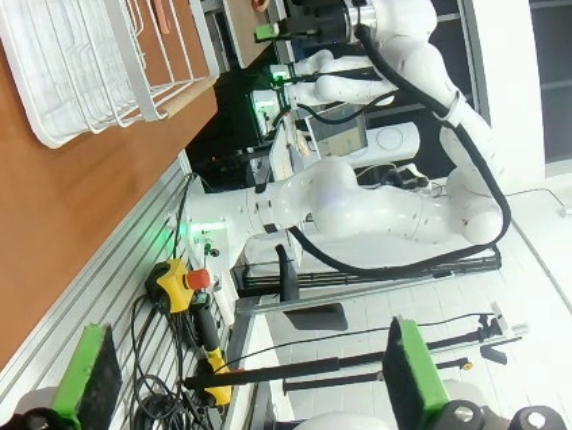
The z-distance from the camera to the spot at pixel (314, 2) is 81.7 cm.
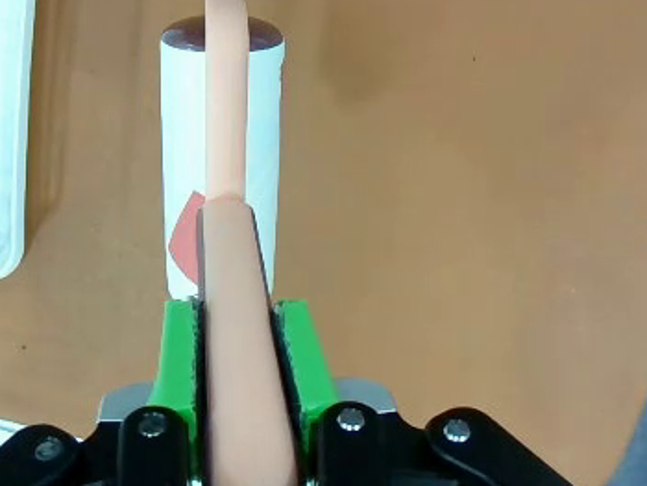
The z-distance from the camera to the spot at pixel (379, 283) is 45.5 cm.
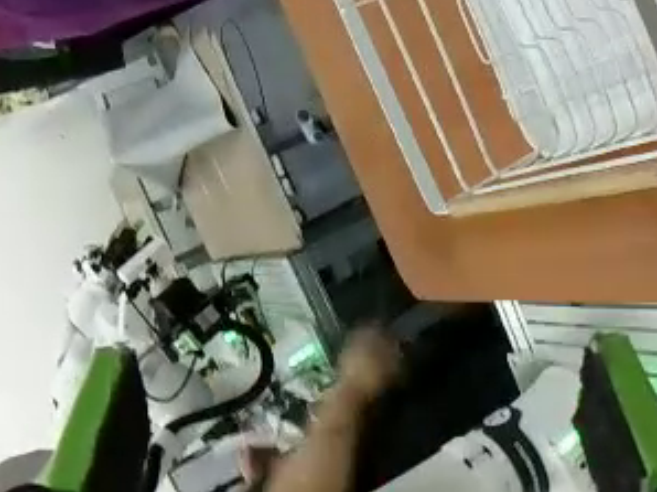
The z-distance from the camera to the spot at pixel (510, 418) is 94.4 cm.
